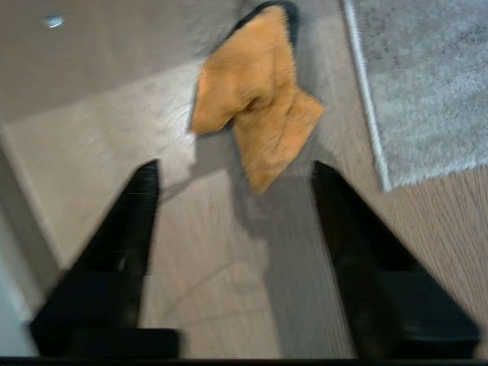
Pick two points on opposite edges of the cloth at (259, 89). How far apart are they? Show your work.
True span ~ 12.8 cm
Opposite edges: (216, 49), (309, 136)
Span in pixels = sqrt((309 - 216)**2 + (136 - 49)**2) = 127 px
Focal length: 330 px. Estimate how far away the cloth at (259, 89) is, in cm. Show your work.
Depth = focal length * true span / span in pixels = 330 * 12.8 / 127 = 33.3 cm
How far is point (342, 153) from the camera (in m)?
0.361
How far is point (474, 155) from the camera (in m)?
0.347
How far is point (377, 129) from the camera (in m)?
0.348
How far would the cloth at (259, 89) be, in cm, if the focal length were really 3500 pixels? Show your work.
Depth = focal length * true span / span in pixels = 3500 * 12.8 / 127 = 352.8 cm
